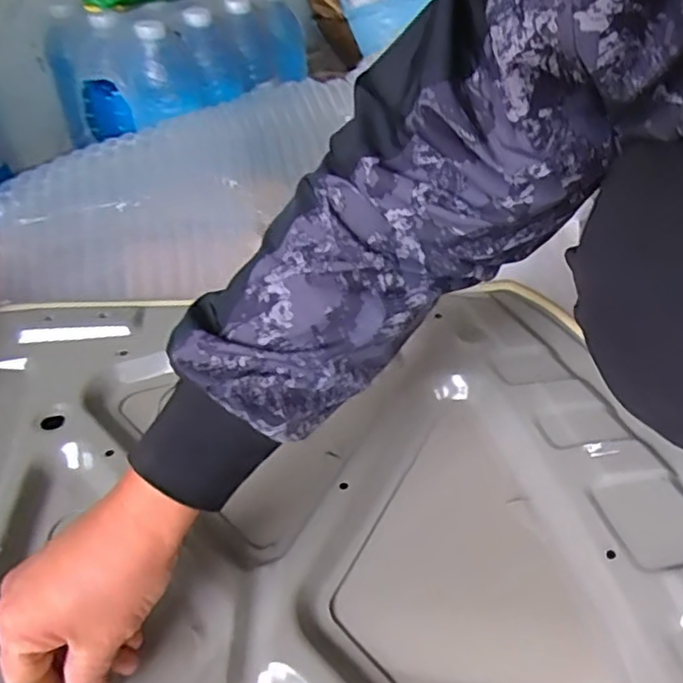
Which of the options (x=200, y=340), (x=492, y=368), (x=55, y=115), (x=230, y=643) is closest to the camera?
(x=200, y=340)

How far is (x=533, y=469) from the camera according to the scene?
51.2 centimetres

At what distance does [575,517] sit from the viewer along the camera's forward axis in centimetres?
47.0

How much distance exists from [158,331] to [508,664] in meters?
0.457

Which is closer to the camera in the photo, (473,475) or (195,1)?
(473,475)

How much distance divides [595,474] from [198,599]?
311 millimetres

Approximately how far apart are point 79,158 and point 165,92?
0.223 meters

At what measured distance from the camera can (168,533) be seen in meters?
0.393

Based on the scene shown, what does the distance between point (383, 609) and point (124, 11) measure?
0.995 metres

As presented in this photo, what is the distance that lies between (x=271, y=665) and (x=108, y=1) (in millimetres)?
1015

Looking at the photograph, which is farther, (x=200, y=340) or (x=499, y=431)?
(x=499, y=431)

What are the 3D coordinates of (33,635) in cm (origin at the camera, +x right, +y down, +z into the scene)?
(-16.1, 16.1, 38.2)

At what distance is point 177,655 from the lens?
46.1cm

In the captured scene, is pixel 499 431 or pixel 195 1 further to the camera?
pixel 195 1

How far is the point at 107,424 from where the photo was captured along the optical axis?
2.043 feet

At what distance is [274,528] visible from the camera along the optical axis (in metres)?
0.527

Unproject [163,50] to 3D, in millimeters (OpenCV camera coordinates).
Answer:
(-250, -430, 1035)

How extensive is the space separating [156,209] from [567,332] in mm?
513

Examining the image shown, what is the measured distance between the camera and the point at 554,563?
45.9 centimetres

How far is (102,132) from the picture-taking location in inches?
46.22

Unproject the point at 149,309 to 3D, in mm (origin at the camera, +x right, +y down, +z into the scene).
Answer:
(-189, -31, 716)

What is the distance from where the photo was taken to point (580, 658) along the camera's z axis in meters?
0.411

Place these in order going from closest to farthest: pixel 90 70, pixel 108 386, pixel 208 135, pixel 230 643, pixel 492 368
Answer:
pixel 230 643 → pixel 492 368 → pixel 108 386 → pixel 208 135 → pixel 90 70
